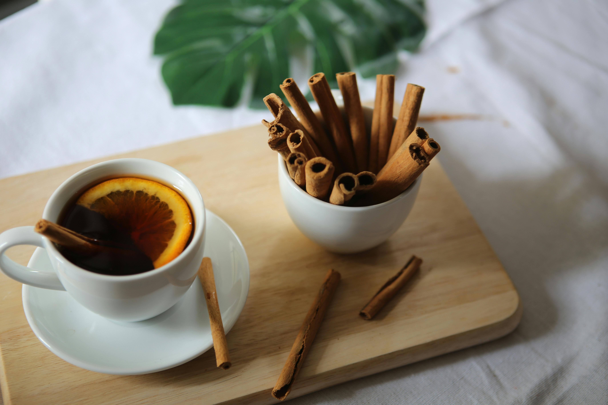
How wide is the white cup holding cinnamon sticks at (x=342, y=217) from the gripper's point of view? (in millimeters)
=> 96
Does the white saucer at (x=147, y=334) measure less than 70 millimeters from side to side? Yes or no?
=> no
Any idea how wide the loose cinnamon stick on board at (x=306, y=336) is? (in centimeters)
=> 1.0
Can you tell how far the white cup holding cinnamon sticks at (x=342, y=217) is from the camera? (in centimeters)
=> 34.3
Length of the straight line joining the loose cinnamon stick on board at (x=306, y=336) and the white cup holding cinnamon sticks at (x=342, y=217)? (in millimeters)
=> 80
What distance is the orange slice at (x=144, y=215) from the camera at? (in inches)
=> 13.0
